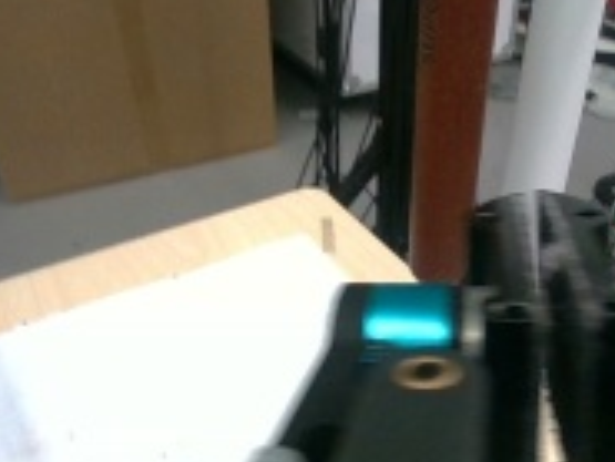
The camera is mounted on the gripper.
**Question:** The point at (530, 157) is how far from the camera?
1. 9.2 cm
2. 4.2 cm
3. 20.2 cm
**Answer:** 3

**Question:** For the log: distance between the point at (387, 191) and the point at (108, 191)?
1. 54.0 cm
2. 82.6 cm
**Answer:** 2

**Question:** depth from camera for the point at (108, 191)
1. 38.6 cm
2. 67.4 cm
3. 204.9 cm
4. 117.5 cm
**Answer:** 3

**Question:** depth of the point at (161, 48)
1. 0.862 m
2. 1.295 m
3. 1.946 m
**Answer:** 3

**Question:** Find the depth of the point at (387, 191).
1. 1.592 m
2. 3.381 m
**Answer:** 1

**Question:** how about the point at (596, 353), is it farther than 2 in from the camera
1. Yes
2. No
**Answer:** 1

